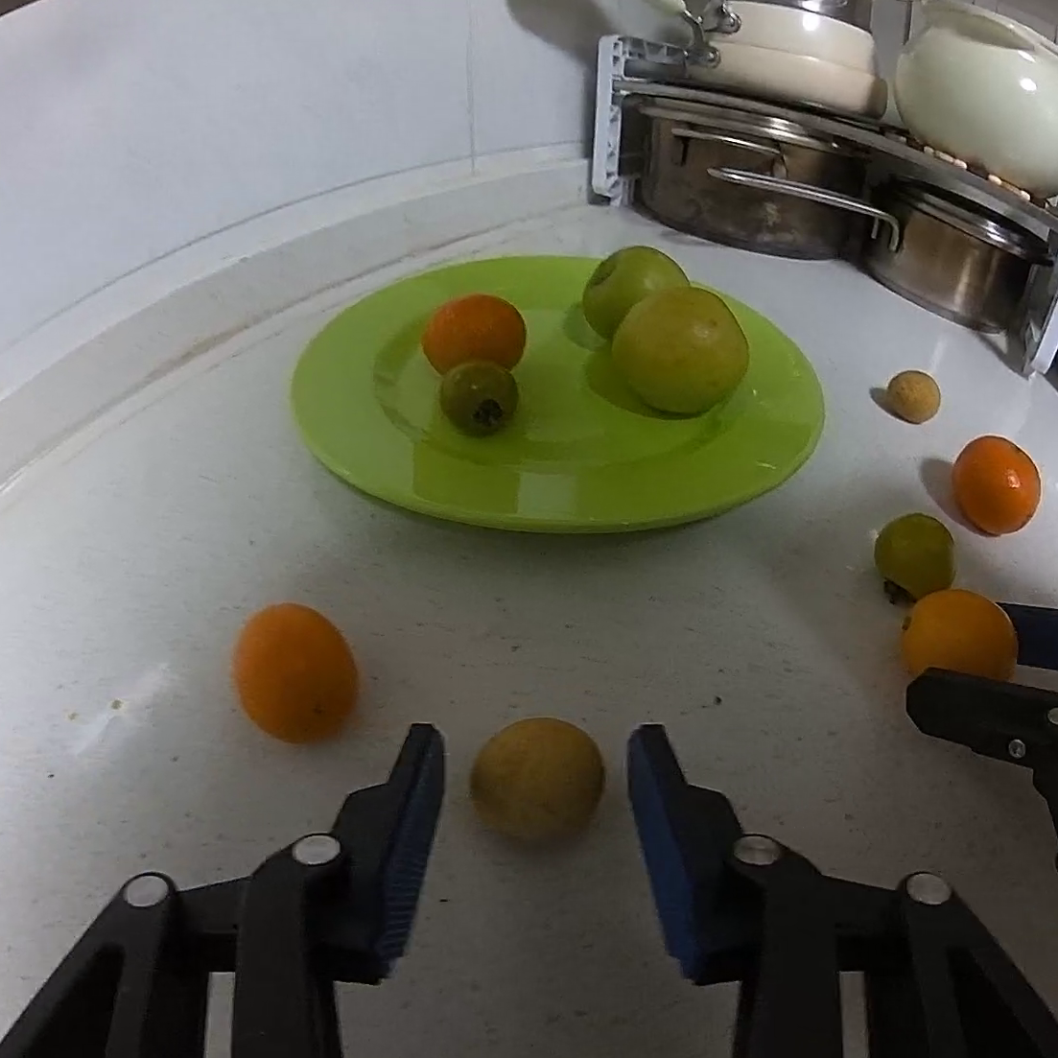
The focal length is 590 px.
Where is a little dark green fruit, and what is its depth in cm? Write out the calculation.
Pixel: (481, 397)
Opposite edges: (441, 408), (518, 389)
Apparent span = sqrt((518 - 441)^2 + (408 - 389)^2) = 79 px
Real span ≈ 2.8 cm
Distance = focal length * real span / apparent span = 590 * 2.8 / 79 = 20.9 cm
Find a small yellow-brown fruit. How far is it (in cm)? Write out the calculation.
Pixel: (536, 777)
Opposite edges: (469, 781), (605, 781)
Apparent span = 605 - 469 = 136 px
Real span ≈ 2.9 cm
Distance = focal length * real span / apparent span = 590 * 2.9 / 136 = 12.6 cm
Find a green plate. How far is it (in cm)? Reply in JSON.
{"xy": [771, 436], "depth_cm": 20.0}
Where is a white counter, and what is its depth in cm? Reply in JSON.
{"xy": [63, 801], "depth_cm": 12.5}
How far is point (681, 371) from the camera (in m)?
0.20
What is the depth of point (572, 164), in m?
0.42
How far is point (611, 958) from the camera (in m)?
0.11
